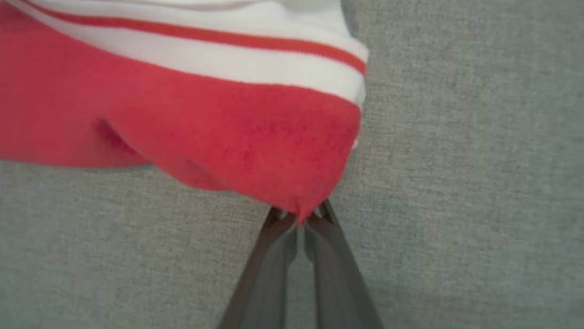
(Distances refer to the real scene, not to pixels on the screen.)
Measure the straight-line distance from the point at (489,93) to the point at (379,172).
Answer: Around 50 millimeters.
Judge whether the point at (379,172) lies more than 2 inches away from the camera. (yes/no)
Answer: Yes.
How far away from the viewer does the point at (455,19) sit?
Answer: Around 101 millimeters.
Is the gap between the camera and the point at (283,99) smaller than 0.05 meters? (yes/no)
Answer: No.
